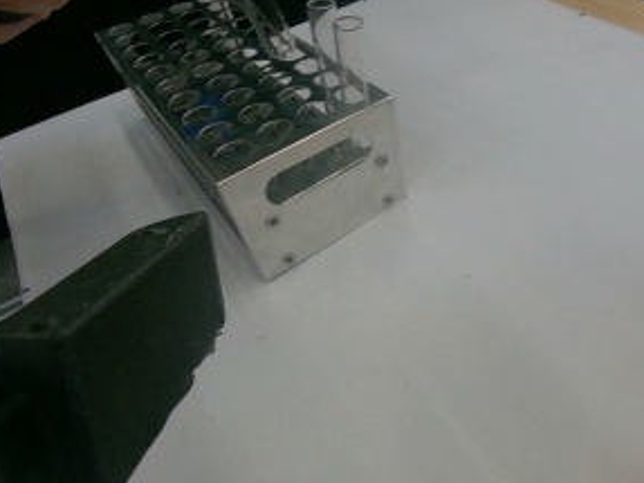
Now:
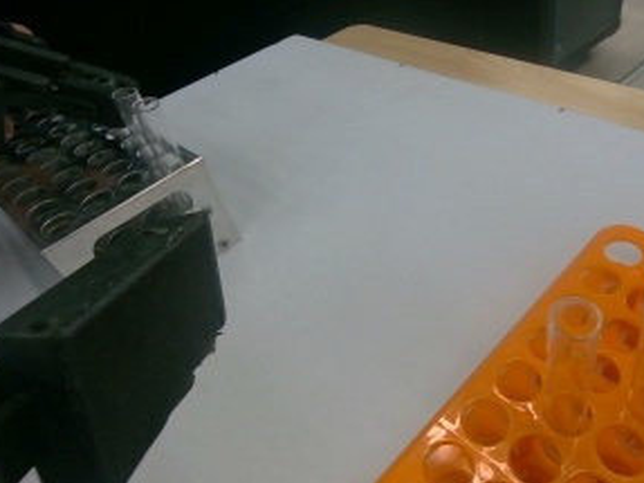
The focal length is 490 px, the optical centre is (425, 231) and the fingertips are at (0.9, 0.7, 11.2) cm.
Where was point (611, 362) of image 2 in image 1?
out of view
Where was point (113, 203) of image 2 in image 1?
[291, 137]
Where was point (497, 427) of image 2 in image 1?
out of view
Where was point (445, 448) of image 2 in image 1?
out of view
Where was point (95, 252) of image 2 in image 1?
[266, 192]
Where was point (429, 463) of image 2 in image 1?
out of view
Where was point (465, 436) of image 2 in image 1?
out of view
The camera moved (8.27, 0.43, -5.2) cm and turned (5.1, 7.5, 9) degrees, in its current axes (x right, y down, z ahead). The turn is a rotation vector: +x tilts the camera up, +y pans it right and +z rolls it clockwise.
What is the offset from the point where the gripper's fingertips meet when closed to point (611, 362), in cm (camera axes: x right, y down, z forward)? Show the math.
Same point in image 1: out of view, so can't triangulate
Depth by eye ≈ 20.1 cm
Right of the camera = (x - centre x) × depth / focal length = (611 - 425) × 20.1 / 490 = 7.6 cm
Down from the camera = (y - centre y) × depth / focal length = (362 - 231) × 20.1 / 490 = 5.4 cm
Offset = (right, down, depth) - fingertips = (7.6, 5.4, 20.1) - (0.9, 0.7, 11.2) = (6.7, 4.7, 8.9) cm
Is that point where the fingertips would close? no
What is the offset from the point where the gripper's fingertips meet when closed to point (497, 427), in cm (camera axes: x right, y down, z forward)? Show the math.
Same point in image 1: out of view, so can't triangulate
Depth by eye ≈ 18.7 cm
Right of the camera = (x - centre x) × depth / focal length = (497 - 425) × 18.7 / 490 = 2.7 cm
Down from the camera = (y - centre y) × depth / focal length = (427 - 231) × 18.7 / 490 = 7.5 cm
Offset = (right, down, depth) - fingertips = (2.7, 7.5, 18.7) - (0.9, 0.7, 11.2) = (1.8, 6.8, 7.5) cm
Is that point where the fingertips would close? no
